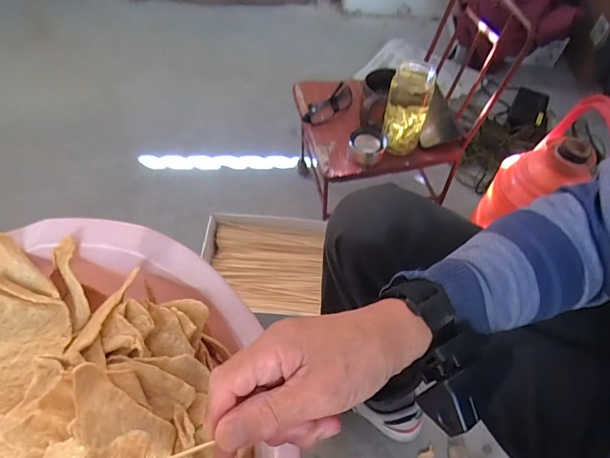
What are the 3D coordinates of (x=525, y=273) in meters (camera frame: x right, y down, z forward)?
(0.165, 0.033, 0.310)

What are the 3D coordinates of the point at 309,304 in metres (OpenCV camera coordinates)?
(0.008, 0.138, 0.758)

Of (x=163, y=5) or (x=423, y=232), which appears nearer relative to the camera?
(x=423, y=232)

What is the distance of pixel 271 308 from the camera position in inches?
29.20

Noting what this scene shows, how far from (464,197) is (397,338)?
2.848ft

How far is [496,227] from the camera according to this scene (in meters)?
0.346

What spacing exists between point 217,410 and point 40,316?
0.193 metres

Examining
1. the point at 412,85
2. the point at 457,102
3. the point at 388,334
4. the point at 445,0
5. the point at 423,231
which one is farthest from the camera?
the point at 445,0

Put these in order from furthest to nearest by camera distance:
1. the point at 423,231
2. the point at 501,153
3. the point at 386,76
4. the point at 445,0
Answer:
1. the point at 445,0
2. the point at 501,153
3. the point at 386,76
4. the point at 423,231

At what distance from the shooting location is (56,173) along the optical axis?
1.012 metres

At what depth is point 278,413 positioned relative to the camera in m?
0.230

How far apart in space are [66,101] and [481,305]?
121.5 cm

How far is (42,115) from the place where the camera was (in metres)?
1.186

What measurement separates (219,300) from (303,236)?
19.03 inches

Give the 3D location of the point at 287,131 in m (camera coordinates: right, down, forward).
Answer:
(-0.047, -0.260, 1.099)

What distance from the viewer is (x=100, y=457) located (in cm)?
20.7

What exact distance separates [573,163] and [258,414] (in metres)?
0.605

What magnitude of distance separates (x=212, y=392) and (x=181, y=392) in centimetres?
9.1

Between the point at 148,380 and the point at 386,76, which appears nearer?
the point at 148,380

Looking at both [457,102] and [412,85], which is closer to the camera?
[412,85]

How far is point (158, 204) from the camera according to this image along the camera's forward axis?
37.43 inches

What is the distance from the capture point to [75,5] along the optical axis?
4.147 ft

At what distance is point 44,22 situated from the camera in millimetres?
1272
